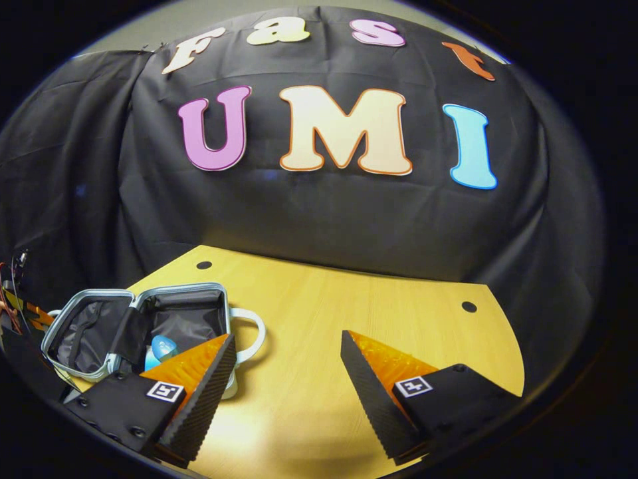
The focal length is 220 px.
[request] pixel (240, 265) or pixel (310, 353) nearer to camera
[reply] pixel (310, 353)
[request] Between pixel (268, 107) and pixel (191, 213), what's closest to the camera?
[reply] pixel (268, 107)
[request] How far does the camera sit from pixel (316, 303)?
[reply] 20.3 inches
[request] Does the gap between the lens and pixel (351, 186) exceed 10 inches?
[reply] yes
